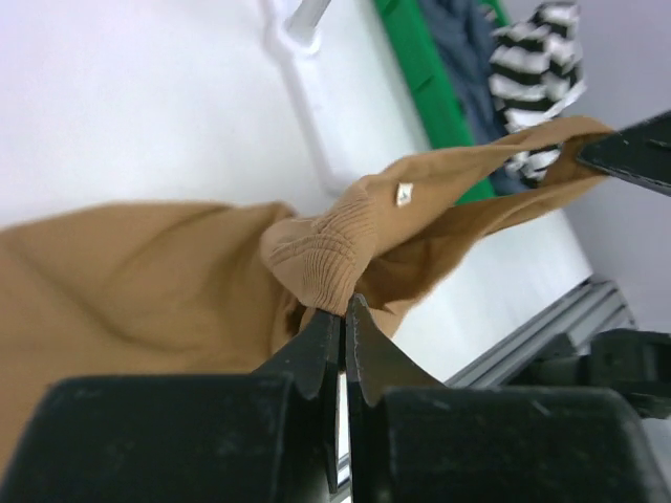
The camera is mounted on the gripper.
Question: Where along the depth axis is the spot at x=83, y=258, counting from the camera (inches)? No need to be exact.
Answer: It's 11 in away.

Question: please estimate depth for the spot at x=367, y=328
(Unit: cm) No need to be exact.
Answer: The depth is 11 cm.

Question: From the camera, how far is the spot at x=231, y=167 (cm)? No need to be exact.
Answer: Roughly 37 cm from the viewpoint.

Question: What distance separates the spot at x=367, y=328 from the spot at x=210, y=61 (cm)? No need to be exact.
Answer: The distance is about 37 cm.

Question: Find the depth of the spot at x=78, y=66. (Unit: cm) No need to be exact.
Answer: Somewhere near 32 cm.

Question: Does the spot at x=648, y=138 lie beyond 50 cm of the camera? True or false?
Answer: false

